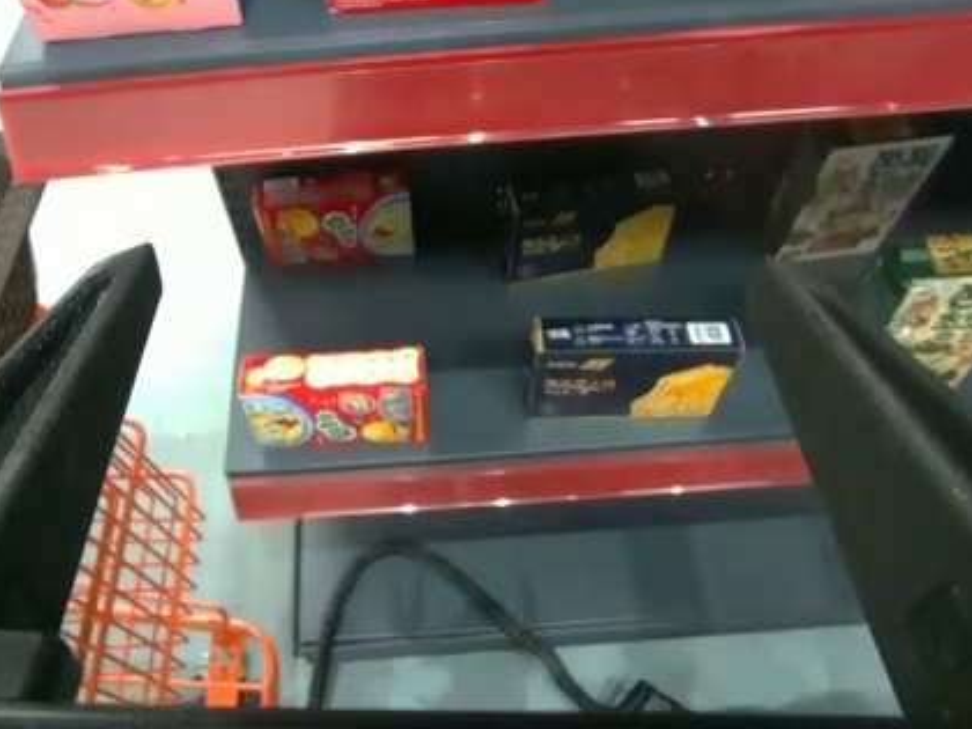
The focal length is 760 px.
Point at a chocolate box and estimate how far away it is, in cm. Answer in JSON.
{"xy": [642, 369], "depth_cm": 65.8}
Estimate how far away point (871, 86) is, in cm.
34.2
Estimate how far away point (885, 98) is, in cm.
34.6
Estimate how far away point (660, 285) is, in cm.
79.2
